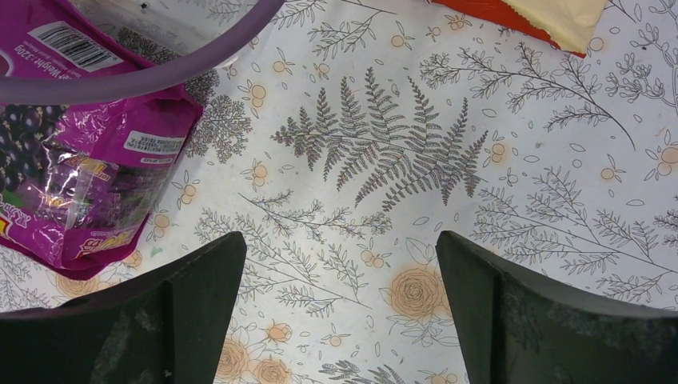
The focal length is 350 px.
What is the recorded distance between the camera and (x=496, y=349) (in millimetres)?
93

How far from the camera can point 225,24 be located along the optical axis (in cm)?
25.6

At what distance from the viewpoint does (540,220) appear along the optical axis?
0.253m

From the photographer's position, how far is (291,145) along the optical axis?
0.866ft

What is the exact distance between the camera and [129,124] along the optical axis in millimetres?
207

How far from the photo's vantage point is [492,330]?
0.315 feet

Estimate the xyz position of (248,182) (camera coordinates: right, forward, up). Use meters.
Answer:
(-0.074, 0.271, 0.010)

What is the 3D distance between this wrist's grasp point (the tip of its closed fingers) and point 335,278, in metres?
0.134

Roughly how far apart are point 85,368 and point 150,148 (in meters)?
0.194

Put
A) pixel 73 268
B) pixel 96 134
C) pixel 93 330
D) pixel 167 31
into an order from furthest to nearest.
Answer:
pixel 167 31
pixel 73 268
pixel 96 134
pixel 93 330

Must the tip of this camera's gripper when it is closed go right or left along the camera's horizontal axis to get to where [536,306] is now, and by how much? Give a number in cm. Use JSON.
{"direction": "right", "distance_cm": 4.3}

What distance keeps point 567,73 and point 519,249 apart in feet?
0.424

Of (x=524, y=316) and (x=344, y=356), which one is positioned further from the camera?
(x=344, y=356)

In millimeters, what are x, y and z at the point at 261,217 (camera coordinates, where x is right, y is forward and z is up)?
(-64, 274, -17)

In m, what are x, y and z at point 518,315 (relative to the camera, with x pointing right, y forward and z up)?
(0.042, 0.082, -0.029)

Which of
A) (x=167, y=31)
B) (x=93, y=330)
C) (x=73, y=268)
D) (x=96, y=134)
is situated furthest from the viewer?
(x=167, y=31)

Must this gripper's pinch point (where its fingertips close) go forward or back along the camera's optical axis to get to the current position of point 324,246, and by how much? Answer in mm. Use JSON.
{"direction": "forward", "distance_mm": 123}

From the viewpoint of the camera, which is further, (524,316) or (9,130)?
(9,130)

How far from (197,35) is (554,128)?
27.1 cm

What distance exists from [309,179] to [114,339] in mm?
205

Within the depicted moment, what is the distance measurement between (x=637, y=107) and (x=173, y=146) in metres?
0.326

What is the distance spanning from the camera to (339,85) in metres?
0.255

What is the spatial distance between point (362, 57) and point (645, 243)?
246 mm

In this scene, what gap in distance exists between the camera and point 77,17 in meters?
0.219

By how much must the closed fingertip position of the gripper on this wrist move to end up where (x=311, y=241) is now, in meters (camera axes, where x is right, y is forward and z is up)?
(-0.023, 0.123, -0.017)

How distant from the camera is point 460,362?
0.901 feet
